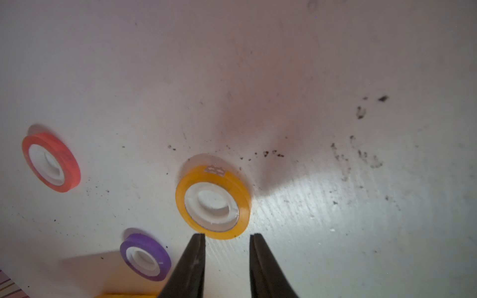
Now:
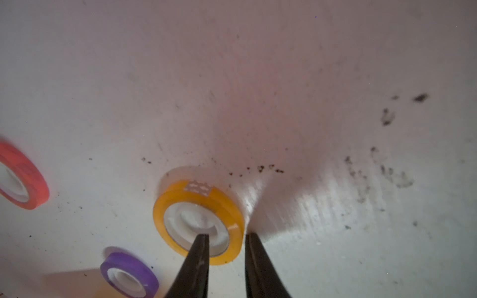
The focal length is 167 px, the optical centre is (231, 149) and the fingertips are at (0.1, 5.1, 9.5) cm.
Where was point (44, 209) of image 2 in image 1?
[73, 194]
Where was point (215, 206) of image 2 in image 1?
[228, 185]
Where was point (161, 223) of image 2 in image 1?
[182, 202]
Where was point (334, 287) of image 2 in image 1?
[326, 258]
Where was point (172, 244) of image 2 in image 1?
[190, 221]
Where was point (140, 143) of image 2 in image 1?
[168, 134]
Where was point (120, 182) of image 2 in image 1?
[147, 167]
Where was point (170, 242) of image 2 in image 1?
[187, 220]
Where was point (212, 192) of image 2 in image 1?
[226, 174]
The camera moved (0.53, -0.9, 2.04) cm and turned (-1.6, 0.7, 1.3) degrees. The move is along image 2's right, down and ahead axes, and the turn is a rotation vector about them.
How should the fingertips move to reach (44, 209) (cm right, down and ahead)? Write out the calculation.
Match in image 1: (73, 194)
Lens distortion: small
Without the rotation = (73, 194) rotated by (1.6, -0.7, -1.3) degrees = (71, 193)
Shift in x = 71 - 44 = 27 px
Pixels from centre = 71 - 231 = -160 px
Depth = (focal length × move right - pixels from centre × move ahead) / shift = (167 × 0.53 - (-160) × 2.04) / 27 = (88.51 - (-326.4)) / 27 = 414.91 / 27 = 15.4 cm
Right of the camera ≈ -17.3 cm
Down from the camera ≈ 5.2 cm
From the fingertips = (right, down, depth) - fingertips = (-17.3, 5.2, 15.4) - (0.1, 5.1, 9.5) = (-17.4, 0.1, 5.9) cm
If I closed now, would that point be between the fingertips? no
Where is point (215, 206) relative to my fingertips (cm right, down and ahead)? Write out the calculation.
Match in image 1: (228, 185)
Lens distortion: small
Without the rotation = (228, 185) rotated by (1.6, -0.7, -1.3) degrees = (227, 180)
Shift in y = 180 - 206 = -26 px
Pixels from centre = 180 - 149 = 31 px
Depth = (focal length × move down - pixels from centre × move ahead) / shift = (167 × (-0.9) - 31 × 2.04) / (-26) = (-150.3 - 63.24) / (-26) = -213.54 / (-26) = 8.2 cm
Right of the camera ≈ -0.8 cm
Down from the camera ≈ 2.6 cm
From the fingertips = (right, down, depth) - fingertips = (-0.8, 2.6, 8.2) - (0.1, 5.1, 9.5) = (-0.9, -2.5, -1.3) cm
If I closed now, would that point be between the fingertips? no
